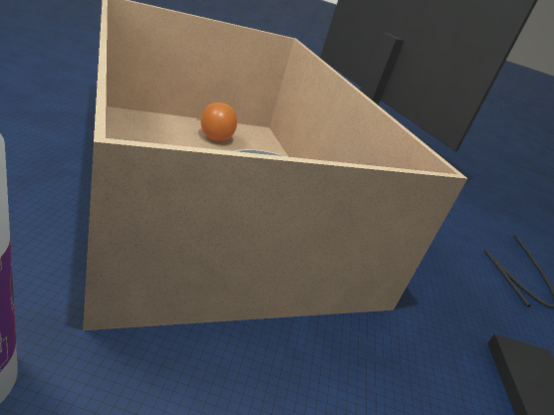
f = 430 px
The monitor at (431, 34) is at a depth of 89.7 cm.
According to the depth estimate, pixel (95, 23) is 142.3 cm from the camera.
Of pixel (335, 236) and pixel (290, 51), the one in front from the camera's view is pixel (335, 236).
